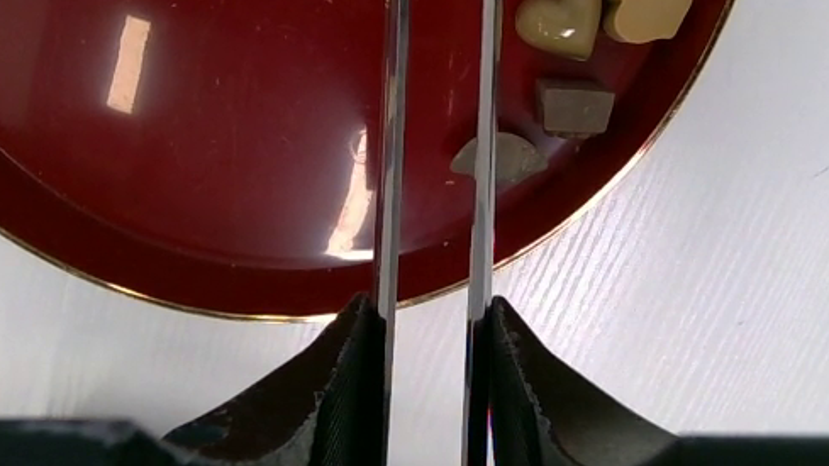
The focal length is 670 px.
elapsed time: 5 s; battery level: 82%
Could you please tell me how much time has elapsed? 5 seconds
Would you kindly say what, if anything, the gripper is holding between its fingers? The gripper doesn't appear to be holding anything between its fingers.
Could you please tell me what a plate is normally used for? A plate is normally used for holding or serving food.
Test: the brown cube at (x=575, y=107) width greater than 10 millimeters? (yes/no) yes
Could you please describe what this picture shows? A two-fingered gripper is positioned over a shiny dark red plate with a gold rim, which has a few small beige and brownish pieces near its right side and rests on a pale surface.
